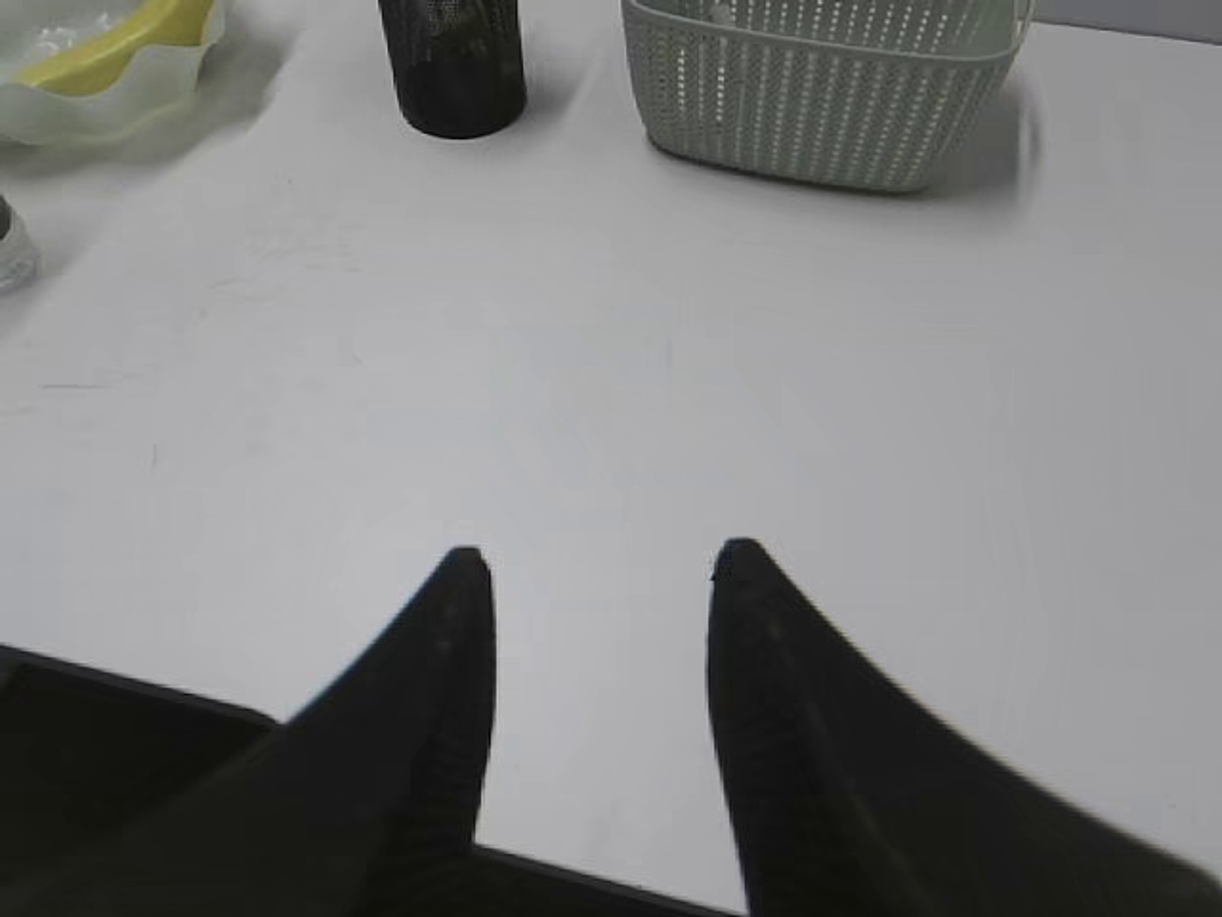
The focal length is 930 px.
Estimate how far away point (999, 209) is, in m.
0.49
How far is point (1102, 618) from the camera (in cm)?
35.0
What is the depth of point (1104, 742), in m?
0.32
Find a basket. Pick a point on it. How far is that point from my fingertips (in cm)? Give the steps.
Where the fingertips would meet: pixel (606, 620), depth: about 12.1 cm
Basket: pixel (854, 94), depth: about 45.2 cm
Ahead = object depth - fingertip depth = 45.2 - 12.1 = 33.1 cm
Right of the fingertips: about 11.6 cm
Down from the fingertips: about -18.3 cm
Distance = sqrt(ahead^2 + right^2 + down^2) = sqrt(33.1^2 + 11.6^2 + (-18.3)^2) = 39.6 cm
